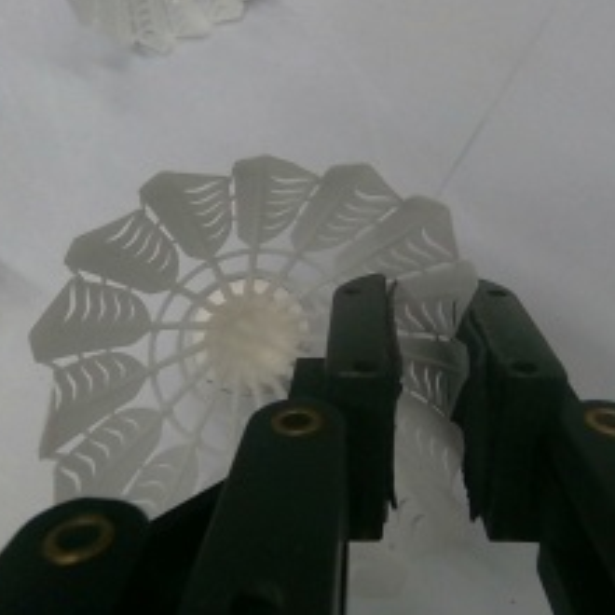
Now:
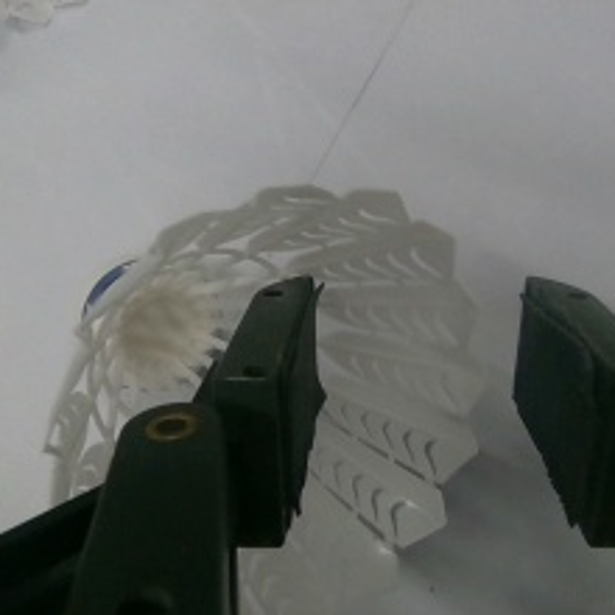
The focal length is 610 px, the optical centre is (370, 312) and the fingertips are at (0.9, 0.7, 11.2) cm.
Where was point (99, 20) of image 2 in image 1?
[217, 54]
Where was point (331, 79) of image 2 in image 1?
[436, 137]
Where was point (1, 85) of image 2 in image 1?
[121, 103]
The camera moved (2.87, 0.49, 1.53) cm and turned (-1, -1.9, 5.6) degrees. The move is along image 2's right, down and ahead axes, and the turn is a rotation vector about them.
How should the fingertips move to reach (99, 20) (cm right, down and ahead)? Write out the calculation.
In image 1: (217, 54)
Lens distortion: small
With the camera's turn undone = (217, 54) rotated by (1, 1.9, -5.6) degrees = (212, 59)
Shift in x = 212 - 99 = 113 px
Pixels from centre = 212 - 370 = -158 px
Depth = (focal length × move right - pixels from centre × move ahead) / shift = (610 × 2.87 - (-158) × 1.53) / 113 = (1750.7 - (-241.74)) / 113 = 1992.44 / 113 = 17.6 cm
Right of the camera = (x - centre x) × depth / focal length = (99 - 370) × 17.6 / 610 = -7.8 cm
Down from the camera = (y - centre y) × depth / focal length = (20 - 312) × 17.6 / 610 = -8.4 cm
From the fingertips = (right, down, depth) - fingertips = (-7.8, -8.4, 17.6) - (0.9, 0.7, 11.2) = (-8.7, -9.1, 6.4) cm
Between the fingers? no
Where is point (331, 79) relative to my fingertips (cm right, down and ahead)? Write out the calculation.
In image 1: (436, 137)
Lens distortion: small
With the camera's turn undone = (436, 137) rotated by (1, 1.9, -5.6) degrees = (439, 118)
Shift in x = 439 - 331 = 108 px
Pixels from centre = 439 - 370 = 69 px
Depth = (focal length × move right - pixels from centre × move ahead) / shift = (610 × 2.87 - 69 × 1.53) / 108 = (1750.7 - 105.57) / 108 = 1645.13 / 108 = 15.2 cm
Right of the camera = (x - centre x) × depth / focal length = (331 - 370) × 15.2 / 610 = -1.0 cm
Down from the camera = (y - centre y) × depth / focal length = (79 - 312) × 15.2 / 610 = -5.8 cm
From the fingertips = (right, down, depth) - fingertips = (-1.0, -5.8, 15.2) - (0.9, 0.7, 11.2) = (-1.9, -6.5, 4.0) cm
Between the fingers? no
